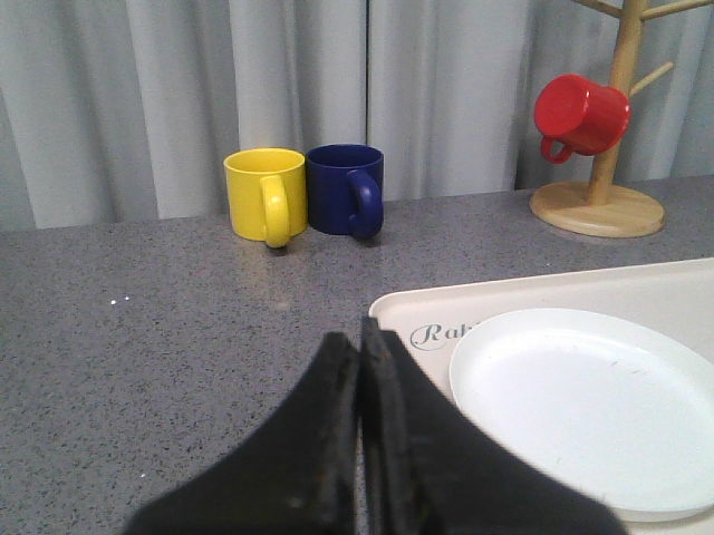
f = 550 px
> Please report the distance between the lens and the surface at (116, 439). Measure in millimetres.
350 millimetres or so.
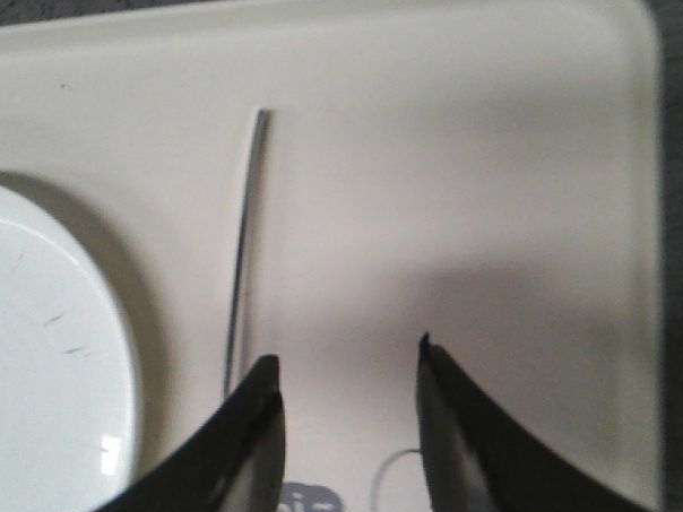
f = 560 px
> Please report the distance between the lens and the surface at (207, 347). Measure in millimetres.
204 millimetres or so.
